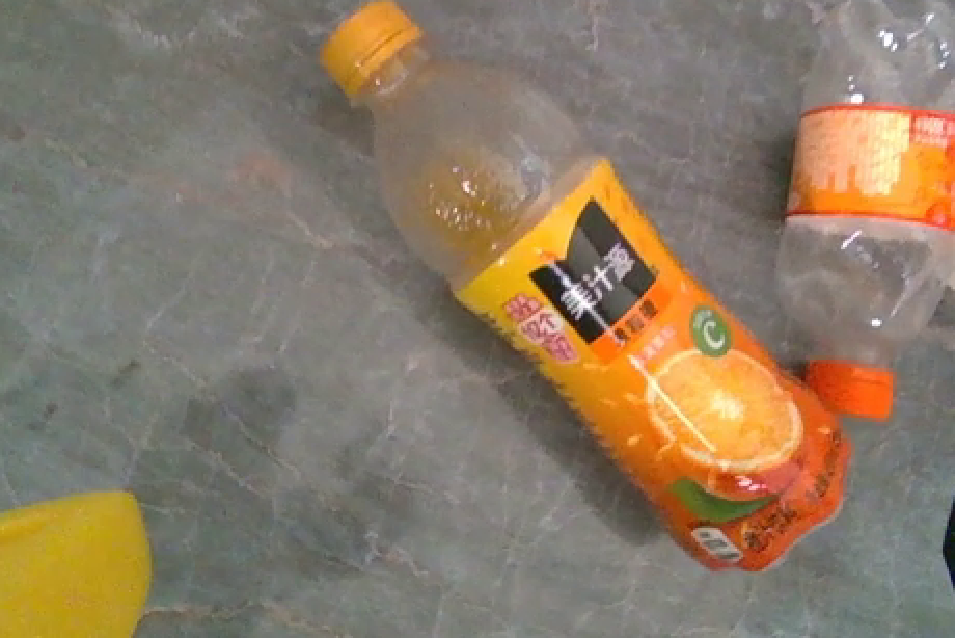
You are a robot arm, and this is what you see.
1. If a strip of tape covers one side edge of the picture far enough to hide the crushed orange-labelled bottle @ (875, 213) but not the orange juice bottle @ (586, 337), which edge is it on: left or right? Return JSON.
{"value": "right"}
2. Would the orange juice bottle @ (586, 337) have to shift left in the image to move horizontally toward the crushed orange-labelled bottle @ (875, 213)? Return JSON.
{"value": "no"}
